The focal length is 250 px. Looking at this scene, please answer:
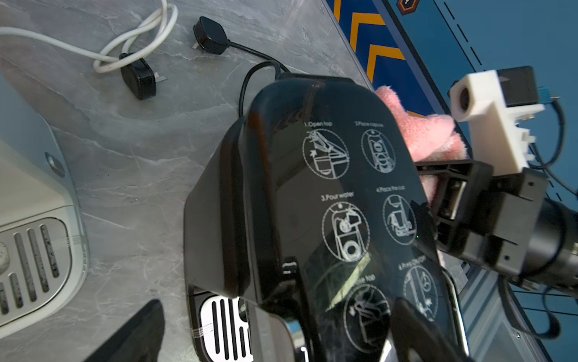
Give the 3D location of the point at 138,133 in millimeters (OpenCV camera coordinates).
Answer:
(-188, -56, 299)

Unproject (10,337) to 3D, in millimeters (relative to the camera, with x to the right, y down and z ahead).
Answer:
(-246, 129, 211)

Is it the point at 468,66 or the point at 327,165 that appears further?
the point at 468,66

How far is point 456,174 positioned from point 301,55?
1.201 feet

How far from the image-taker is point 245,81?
0.388 meters

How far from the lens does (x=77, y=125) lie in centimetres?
27.1

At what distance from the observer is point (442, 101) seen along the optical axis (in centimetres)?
50.8

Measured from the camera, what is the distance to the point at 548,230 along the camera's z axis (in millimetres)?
179

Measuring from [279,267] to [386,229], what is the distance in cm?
5.2

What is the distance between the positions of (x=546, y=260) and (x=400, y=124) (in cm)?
13.2

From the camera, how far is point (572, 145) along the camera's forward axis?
0.398 m

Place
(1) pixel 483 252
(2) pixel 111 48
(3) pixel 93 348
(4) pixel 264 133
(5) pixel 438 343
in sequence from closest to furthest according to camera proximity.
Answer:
(5) pixel 438 343 < (4) pixel 264 133 < (1) pixel 483 252 < (3) pixel 93 348 < (2) pixel 111 48

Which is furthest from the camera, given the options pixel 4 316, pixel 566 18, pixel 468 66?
pixel 468 66

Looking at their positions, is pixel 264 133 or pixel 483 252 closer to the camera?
pixel 264 133

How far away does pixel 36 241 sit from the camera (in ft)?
0.711

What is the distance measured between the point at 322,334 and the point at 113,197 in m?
0.278

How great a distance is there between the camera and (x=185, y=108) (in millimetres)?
334

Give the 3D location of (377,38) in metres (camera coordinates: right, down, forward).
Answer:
(0.199, -0.302, 0.559)

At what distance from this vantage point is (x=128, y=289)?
0.257 meters

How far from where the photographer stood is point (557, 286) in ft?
0.622

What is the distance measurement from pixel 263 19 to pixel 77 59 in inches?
11.75

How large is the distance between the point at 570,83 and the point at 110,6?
664 mm

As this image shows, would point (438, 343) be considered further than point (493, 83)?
No
